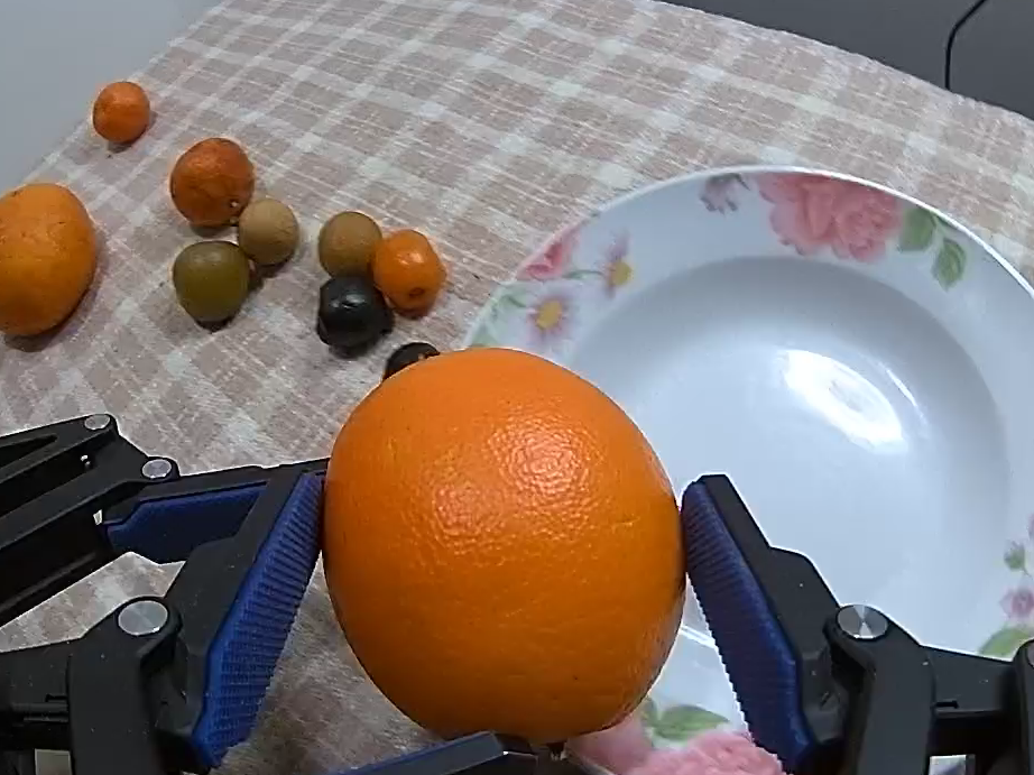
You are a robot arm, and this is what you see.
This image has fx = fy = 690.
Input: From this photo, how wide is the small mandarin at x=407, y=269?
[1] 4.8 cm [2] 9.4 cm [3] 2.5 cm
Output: [3] 2.5 cm
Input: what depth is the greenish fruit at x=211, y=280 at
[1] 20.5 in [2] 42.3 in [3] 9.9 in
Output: [3] 9.9 in
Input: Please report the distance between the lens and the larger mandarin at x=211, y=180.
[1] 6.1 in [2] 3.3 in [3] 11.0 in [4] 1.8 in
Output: [3] 11.0 in
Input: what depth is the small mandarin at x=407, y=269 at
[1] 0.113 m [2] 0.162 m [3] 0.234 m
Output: [3] 0.234 m
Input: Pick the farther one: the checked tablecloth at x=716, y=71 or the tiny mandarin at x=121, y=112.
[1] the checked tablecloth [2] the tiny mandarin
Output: [2] the tiny mandarin
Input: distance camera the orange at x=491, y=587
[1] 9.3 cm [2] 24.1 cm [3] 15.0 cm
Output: [1] 9.3 cm
